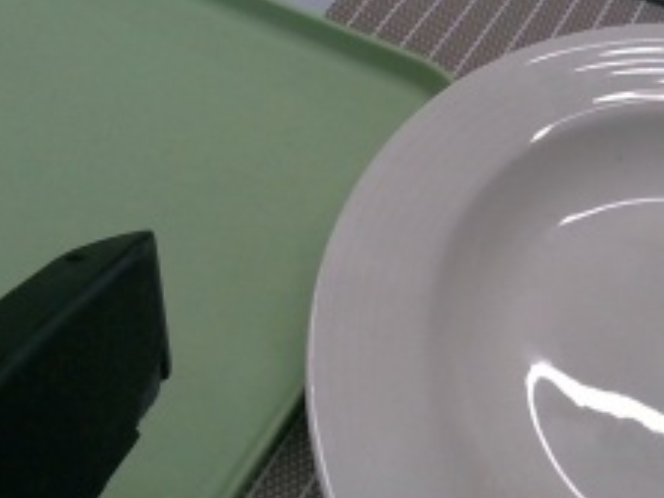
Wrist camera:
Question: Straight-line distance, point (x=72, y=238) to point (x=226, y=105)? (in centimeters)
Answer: 7.3 cm

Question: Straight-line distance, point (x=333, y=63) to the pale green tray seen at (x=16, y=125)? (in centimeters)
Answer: 12.5 cm

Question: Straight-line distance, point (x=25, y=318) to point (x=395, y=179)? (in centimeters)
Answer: 13.0 cm

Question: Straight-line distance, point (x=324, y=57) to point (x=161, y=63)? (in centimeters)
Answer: 6.7 cm

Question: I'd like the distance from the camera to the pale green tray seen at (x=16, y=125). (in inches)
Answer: 10.5 in

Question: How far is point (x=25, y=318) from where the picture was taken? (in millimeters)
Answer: 72 mm

